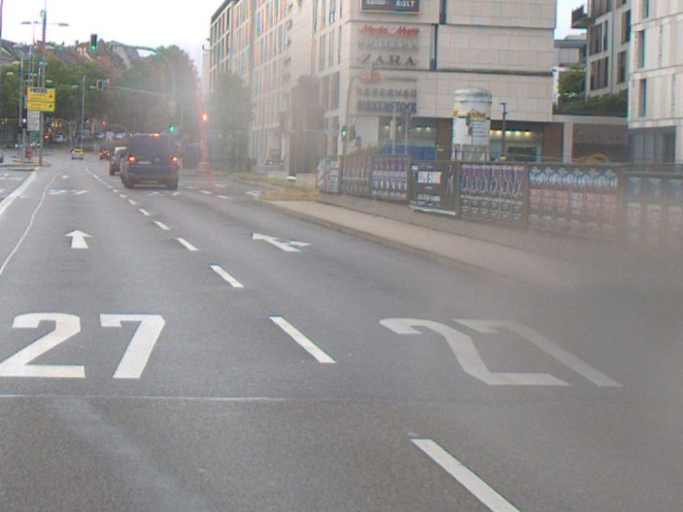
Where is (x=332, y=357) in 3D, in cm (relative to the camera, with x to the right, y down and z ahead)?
(-7, 72, 1185)

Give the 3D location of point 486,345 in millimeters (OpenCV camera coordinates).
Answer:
(1156, 679, 13082)

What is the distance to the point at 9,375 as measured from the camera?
10.4 m

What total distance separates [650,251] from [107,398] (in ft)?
33.1

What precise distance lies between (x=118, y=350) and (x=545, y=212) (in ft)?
37.9

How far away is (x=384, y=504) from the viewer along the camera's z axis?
7.03 metres

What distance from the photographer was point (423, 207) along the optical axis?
1182 inches

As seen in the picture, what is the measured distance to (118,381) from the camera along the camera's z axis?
10.2 meters

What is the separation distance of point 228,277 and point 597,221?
4.82 meters

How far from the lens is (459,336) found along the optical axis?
1348 cm

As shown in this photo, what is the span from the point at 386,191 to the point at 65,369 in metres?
22.9

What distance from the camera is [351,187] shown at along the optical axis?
3787 cm

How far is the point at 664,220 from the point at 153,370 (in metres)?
8.87

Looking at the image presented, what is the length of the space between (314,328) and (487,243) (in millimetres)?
11069

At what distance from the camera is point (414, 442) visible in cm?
860

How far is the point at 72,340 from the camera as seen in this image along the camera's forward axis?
12313 millimetres

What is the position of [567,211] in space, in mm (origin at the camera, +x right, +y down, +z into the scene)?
(2976, -576, 21464)

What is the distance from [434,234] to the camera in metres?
27.2
